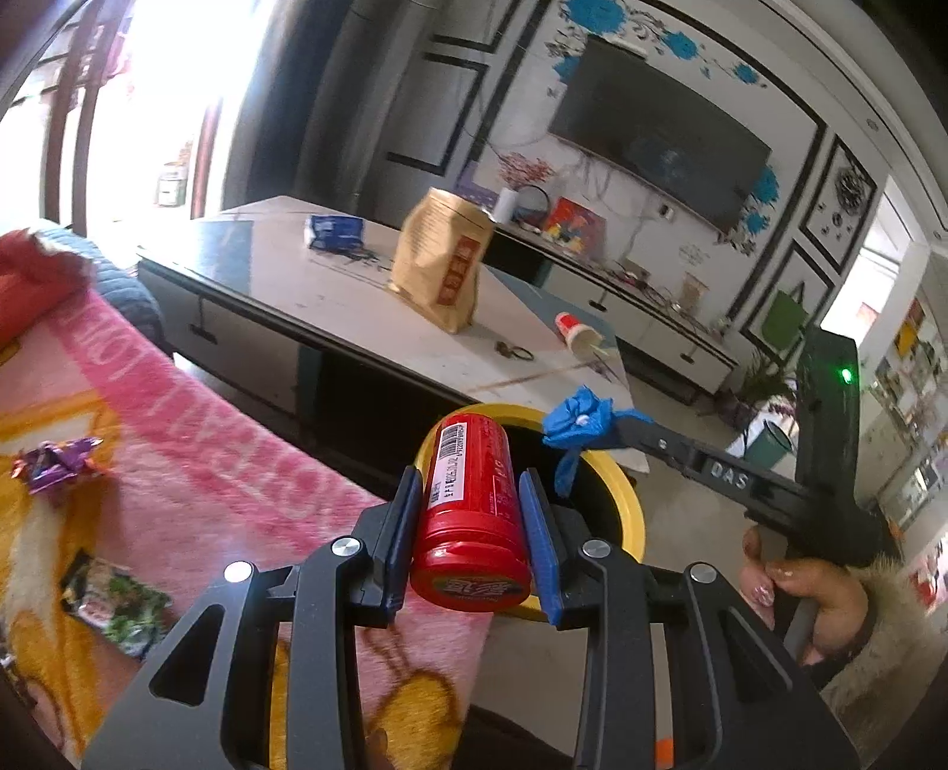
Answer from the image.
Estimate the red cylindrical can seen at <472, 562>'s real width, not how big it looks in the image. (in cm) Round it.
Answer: About 3 cm.
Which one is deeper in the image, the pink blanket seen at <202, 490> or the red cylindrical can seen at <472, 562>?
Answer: The pink blanket.
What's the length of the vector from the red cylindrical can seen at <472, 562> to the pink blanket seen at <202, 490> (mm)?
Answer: About 204 mm.
